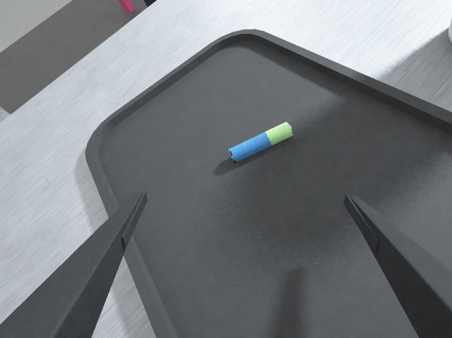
depth of the tray seen at x=277, y=200
Options: 11.3 centimetres | 18.0 centimetres
18.0 centimetres
Who's closer to the camera, the surface at x=280, y=135 or the surface at x=194, y=98?
Options: the surface at x=194, y=98 | the surface at x=280, y=135
the surface at x=280, y=135
Tell me the distance between the tray seen at x=277, y=200 and the surface at x=372, y=26.
Options: 17.6 centimetres | 24.8 centimetres | 35.0 centimetres
17.6 centimetres
Which lies at a shorter distance from the camera: the battery seen at x=261, y=142 or the surface at x=387, y=15?
Options: the surface at x=387, y=15 | the battery seen at x=261, y=142
the battery seen at x=261, y=142
Kindly provide the distance between the battery seen at x=261, y=142 and the surface at x=280, y=135.
1.4 centimetres
Which is nearest the camera out of the surface at x=372, y=26 and the surface at x=215, y=182?
Options: the surface at x=215, y=182 | the surface at x=372, y=26
the surface at x=215, y=182
Depth estimate for the surface at x=402, y=69, please.
Options: 11.9 centimetres | 20.8 centimetres | 6.8 centimetres | 3.9 centimetres
20.8 centimetres
